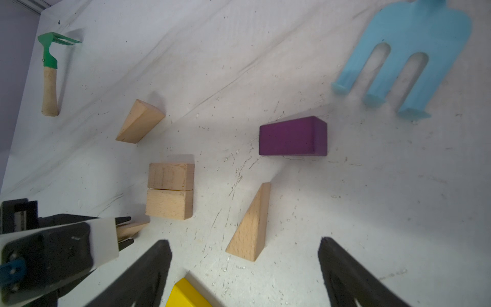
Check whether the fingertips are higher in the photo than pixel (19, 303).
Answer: Yes
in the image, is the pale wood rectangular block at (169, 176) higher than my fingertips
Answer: Yes
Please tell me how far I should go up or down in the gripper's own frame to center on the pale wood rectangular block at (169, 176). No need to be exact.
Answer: Down by 3 centimetres
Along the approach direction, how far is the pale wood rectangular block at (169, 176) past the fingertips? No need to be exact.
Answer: Roughly 11 centimetres
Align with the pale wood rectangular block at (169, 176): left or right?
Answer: Left
